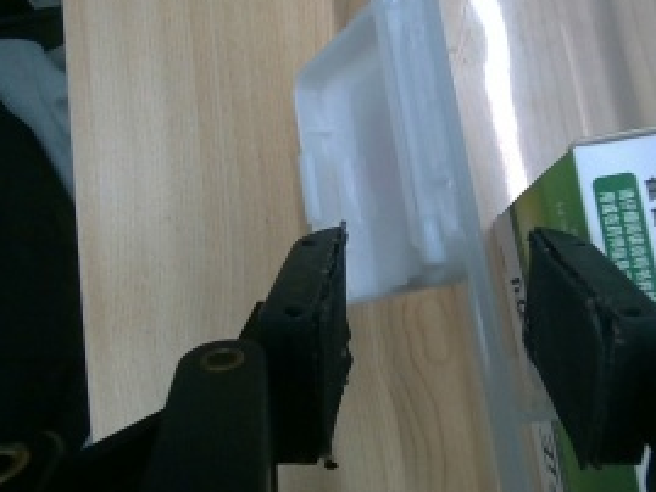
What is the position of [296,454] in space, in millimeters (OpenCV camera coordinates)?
(-4, 30, 79)

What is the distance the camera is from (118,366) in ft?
0.686

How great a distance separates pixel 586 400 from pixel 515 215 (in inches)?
3.37

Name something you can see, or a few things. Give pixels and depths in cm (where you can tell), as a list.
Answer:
- clear plastic bin [484,347]
- white latch [371,188]: 13.5 cm

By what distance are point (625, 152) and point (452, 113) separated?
0.035 metres

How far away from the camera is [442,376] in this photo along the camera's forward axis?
19.0 cm

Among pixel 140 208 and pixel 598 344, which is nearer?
pixel 598 344

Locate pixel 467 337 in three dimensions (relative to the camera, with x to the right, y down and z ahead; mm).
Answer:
(51, 33, 190)

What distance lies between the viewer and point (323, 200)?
149mm

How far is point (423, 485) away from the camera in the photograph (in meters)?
0.186

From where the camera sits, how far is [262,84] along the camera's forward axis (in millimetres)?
214

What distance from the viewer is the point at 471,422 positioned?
0.186 m

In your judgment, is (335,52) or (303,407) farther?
(335,52)

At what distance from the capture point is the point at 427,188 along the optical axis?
3.94 inches

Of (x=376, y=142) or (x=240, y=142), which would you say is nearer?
(x=376, y=142)

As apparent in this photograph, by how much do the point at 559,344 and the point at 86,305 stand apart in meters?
0.184

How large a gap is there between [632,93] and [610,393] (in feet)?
0.545

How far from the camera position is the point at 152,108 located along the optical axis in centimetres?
22.0
